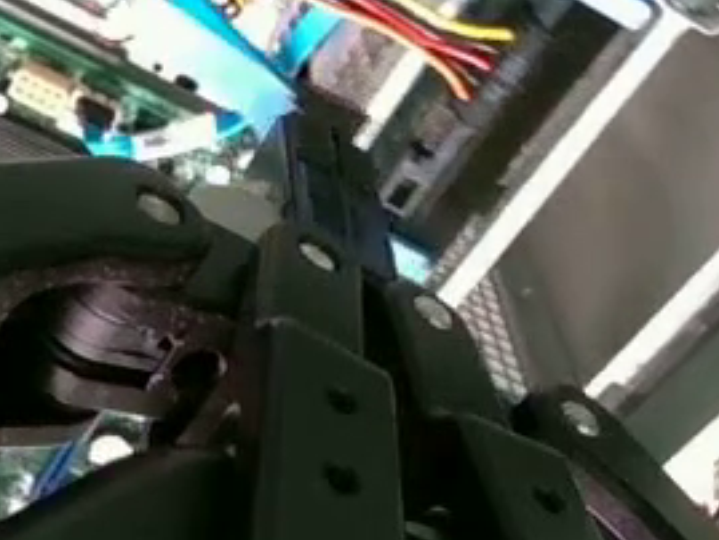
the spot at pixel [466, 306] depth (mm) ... 326
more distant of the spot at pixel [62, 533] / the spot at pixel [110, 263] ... spot at pixel [110, 263]
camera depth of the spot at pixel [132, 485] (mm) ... 83
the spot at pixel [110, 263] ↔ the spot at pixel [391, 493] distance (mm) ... 39
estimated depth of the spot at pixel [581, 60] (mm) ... 223
